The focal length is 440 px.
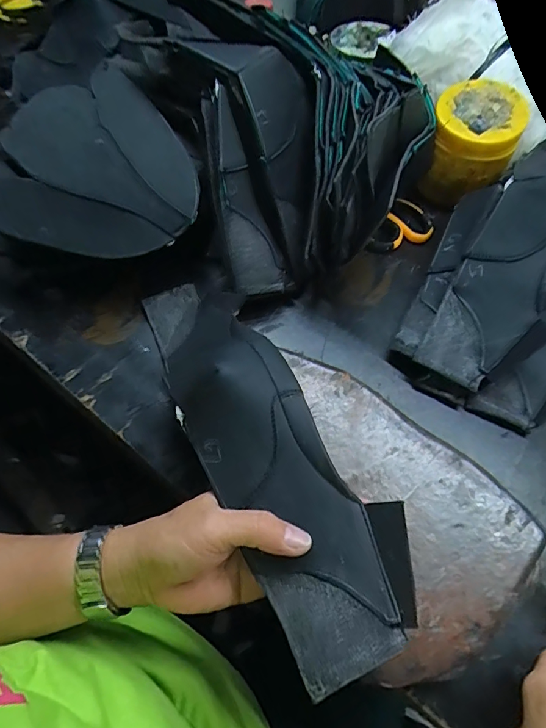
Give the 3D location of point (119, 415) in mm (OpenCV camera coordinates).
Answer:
(-137, 46, 386)

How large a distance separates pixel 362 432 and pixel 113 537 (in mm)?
201

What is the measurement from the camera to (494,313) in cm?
38.9

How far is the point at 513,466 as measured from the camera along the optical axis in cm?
36.7

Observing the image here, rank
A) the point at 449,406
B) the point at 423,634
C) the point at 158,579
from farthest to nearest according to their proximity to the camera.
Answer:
the point at 449,406 → the point at 423,634 → the point at 158,579

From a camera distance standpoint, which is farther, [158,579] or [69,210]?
[69,210]

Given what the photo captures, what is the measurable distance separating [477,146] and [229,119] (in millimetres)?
252

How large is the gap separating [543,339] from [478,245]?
0.099 metres

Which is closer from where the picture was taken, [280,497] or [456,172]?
[280,497]

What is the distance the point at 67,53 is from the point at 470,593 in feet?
2.226

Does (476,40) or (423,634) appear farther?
(476,40)

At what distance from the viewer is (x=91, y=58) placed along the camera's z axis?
20.12 inches

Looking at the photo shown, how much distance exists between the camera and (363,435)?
0.359 metres

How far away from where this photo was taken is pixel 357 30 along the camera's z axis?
596 millimetres

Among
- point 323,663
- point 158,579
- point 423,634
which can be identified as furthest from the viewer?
point 423,634

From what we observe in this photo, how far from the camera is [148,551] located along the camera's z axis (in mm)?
262

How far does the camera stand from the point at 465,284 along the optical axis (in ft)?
1.317

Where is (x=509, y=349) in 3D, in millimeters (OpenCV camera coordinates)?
(200, -12, 377)

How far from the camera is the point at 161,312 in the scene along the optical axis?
43.7 cm

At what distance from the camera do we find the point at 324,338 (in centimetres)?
42.8

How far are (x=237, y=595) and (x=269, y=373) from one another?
14.6cm

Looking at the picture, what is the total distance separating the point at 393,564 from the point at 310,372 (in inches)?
6.86

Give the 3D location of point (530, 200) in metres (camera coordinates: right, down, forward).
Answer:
(0.221, -0.140, 0.381)
